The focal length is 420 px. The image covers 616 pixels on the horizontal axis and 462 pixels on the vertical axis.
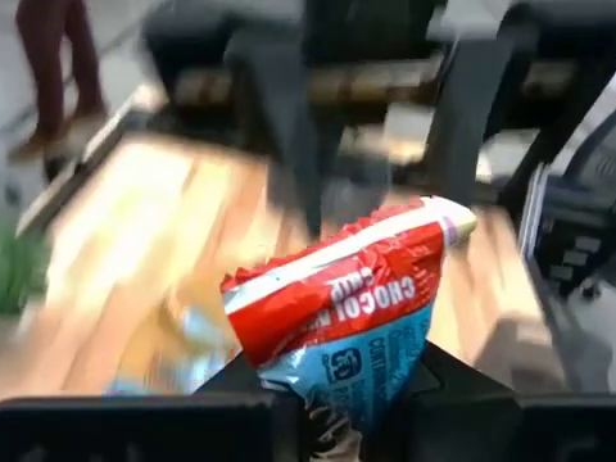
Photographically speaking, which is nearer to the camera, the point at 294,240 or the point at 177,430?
the point at 177,430

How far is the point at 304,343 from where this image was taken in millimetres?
62

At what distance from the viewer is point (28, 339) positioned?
444 millimetres

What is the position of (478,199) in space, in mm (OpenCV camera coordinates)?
(313, -58, 780)

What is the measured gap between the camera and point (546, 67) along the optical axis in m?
0.173

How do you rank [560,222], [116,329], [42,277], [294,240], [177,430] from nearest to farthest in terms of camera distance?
1. [177,430]
2. [42,277]
3. [116,329]
4. [294,240]
5. [560,222]

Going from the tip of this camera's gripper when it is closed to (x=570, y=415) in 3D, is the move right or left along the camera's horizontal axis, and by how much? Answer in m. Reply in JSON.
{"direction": "right", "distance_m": 0.017}

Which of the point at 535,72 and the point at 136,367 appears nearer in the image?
the point at 535,72

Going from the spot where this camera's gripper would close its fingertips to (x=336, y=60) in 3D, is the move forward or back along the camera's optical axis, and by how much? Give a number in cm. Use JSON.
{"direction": "forward", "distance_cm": 6.5}

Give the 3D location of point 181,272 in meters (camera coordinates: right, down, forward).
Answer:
(-0.170, 0.056, 0.549)

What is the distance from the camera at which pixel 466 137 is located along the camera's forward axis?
0.148 m

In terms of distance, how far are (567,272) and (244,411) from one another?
0.968 meters

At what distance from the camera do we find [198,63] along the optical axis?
16.7 cm

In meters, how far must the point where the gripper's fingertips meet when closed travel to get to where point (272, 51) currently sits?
0.099

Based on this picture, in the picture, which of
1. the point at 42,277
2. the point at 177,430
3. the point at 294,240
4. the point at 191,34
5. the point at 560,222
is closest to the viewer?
the point at 177,430

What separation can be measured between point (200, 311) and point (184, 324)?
1.37 inches

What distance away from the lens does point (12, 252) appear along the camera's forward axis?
382 millimetres

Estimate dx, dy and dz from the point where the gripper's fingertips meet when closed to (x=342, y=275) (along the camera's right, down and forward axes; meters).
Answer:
(0.000, -0.013, -0.047)

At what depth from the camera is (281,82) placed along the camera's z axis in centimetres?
15.2

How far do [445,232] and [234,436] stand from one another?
0.047m

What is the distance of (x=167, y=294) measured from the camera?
514mm

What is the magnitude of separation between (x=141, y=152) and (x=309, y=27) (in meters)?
0.623

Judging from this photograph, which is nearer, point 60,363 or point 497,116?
point 497,116

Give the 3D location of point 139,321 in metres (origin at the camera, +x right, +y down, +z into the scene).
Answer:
(-0.202, 0.108, 0.486)

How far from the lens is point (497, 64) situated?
15.0 cm

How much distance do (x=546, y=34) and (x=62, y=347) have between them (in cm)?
50.5

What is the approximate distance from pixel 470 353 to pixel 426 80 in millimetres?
458
